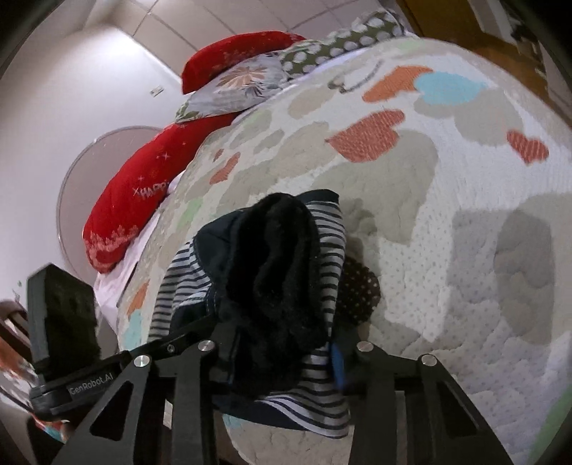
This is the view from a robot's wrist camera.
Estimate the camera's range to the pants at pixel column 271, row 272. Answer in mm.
103 millimeters.
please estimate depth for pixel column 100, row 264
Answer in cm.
76.1 centimeters.
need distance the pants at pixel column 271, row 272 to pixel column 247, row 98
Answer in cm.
69.7 centimeters.
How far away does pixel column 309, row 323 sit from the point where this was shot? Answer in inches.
3.5 inches.
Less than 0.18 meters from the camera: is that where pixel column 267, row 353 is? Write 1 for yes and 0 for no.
1
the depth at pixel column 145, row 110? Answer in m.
1.454 meters.
